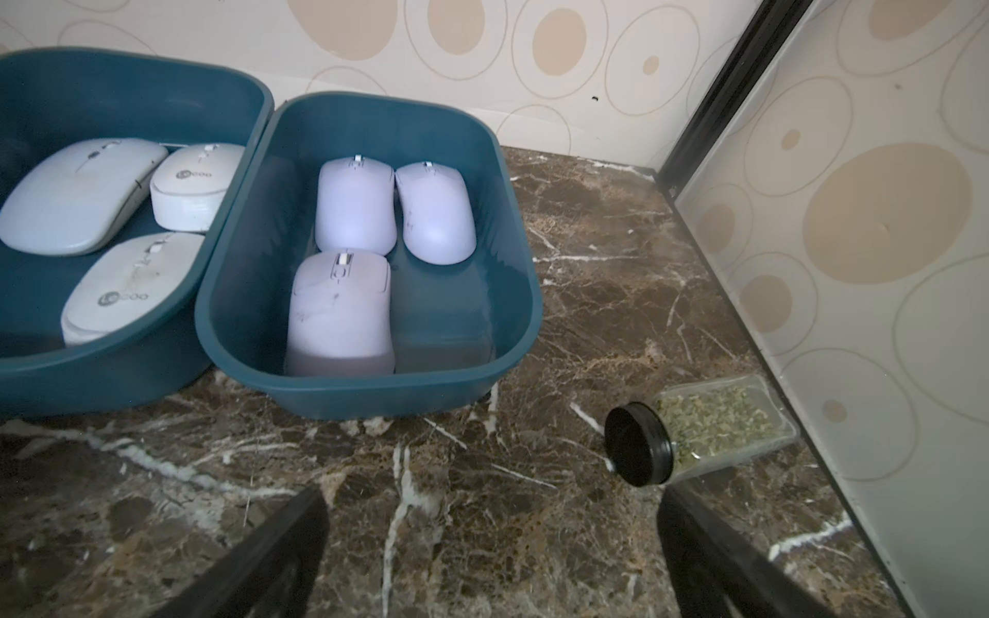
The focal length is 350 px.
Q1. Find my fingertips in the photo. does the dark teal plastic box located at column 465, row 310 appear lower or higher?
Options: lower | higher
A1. higher

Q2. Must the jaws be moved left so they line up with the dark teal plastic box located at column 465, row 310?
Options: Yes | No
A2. Yes

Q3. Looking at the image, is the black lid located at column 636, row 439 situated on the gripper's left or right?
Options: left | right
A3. right

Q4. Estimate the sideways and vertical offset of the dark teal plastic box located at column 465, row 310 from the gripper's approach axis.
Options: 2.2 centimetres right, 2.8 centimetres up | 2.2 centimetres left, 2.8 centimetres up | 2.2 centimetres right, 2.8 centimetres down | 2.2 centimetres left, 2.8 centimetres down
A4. 2.2 centimetres left, 2.8 centimetres down

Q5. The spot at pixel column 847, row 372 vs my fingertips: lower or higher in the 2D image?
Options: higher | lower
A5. higher

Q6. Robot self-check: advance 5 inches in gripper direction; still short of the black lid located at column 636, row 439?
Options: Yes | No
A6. No

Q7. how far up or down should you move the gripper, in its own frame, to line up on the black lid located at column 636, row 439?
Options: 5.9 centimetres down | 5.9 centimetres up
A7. 5.9 centimetres down

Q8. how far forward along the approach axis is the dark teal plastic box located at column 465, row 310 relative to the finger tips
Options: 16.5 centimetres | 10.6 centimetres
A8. 16.5 centimetres

